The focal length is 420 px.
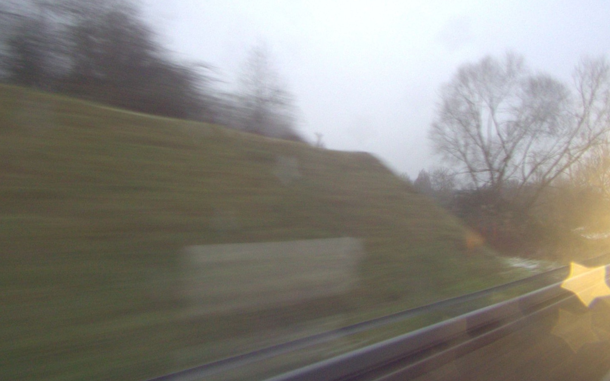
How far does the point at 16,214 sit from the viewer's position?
16.7ft

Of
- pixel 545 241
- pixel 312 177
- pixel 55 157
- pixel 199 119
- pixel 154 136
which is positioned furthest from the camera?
pixel 545 241

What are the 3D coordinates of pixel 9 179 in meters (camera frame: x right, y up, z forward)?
(-3.86, 0.13, 5.47)

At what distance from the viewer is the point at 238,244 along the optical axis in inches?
259

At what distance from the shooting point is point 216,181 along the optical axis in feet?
25.2

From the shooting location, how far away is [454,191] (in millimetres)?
35580

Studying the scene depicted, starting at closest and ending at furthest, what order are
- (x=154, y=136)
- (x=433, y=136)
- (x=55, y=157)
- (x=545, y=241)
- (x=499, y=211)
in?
(x=55, y=157)
(x=154, y=136)
(x=545, y=241)
(x=499, y=211)
(x=433, y=136)

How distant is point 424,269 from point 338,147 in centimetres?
505

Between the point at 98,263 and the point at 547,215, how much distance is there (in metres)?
33.9

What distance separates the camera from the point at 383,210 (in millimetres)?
10566

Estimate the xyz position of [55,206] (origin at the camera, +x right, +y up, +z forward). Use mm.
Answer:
(-3266, -210, 5469)

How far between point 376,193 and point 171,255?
267 inches

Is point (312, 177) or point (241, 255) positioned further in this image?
point (312, 177)

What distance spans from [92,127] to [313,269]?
177 inches

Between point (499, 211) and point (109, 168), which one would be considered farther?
point (499, 211)

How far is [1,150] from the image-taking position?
5806 millimetres

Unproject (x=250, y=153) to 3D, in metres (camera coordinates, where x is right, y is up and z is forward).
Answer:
(-1.19, 0.78, 9.30)

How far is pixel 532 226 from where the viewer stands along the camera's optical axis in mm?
27606

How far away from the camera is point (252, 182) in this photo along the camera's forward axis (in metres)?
8.31

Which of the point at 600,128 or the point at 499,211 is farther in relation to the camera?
the point at 499,211

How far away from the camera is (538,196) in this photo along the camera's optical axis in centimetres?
2971

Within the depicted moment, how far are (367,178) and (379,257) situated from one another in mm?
3736

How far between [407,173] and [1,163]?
1142 centimetres
